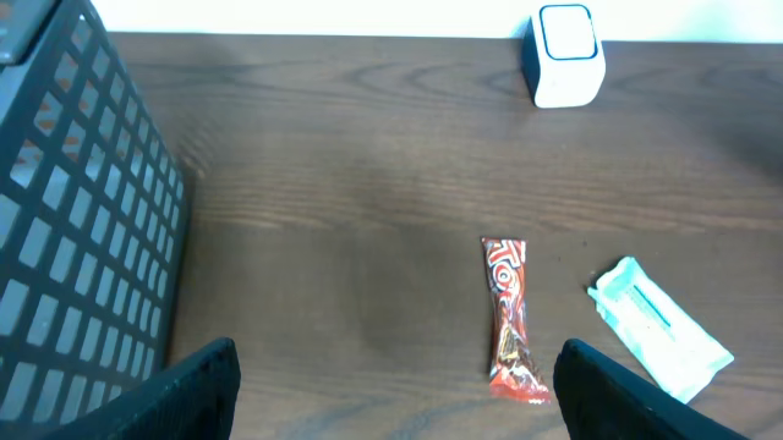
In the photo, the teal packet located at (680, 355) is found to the right of the gripper.
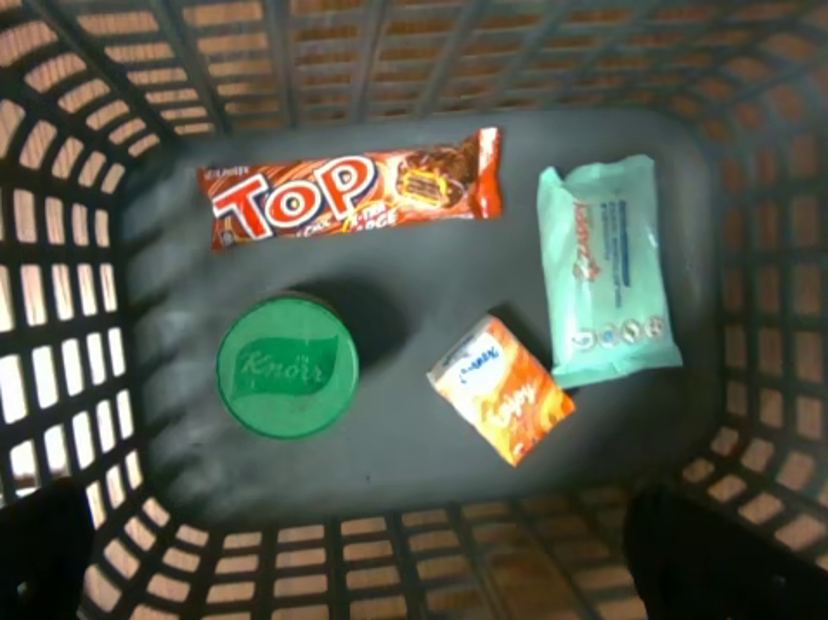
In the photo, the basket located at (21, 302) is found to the left of the gripper.
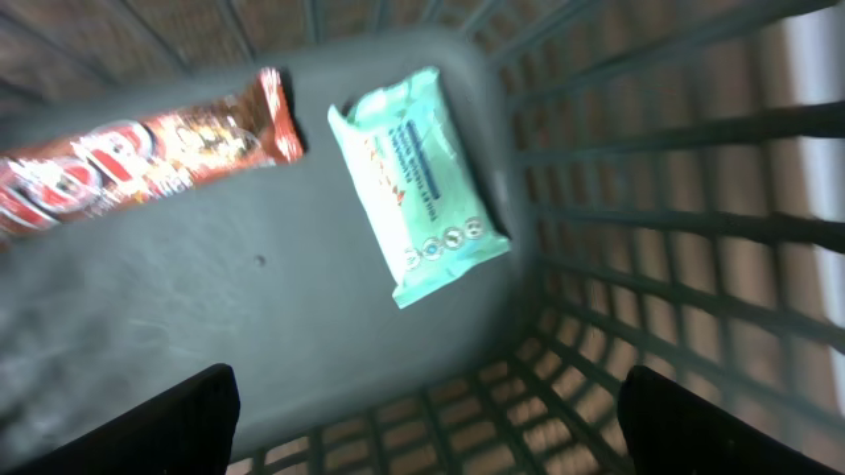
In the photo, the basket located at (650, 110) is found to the right of the gripper.
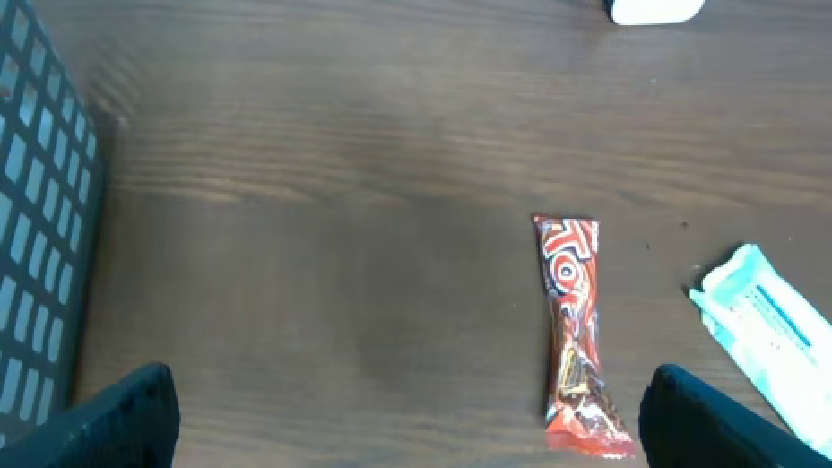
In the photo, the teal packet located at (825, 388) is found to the right of the gripper.
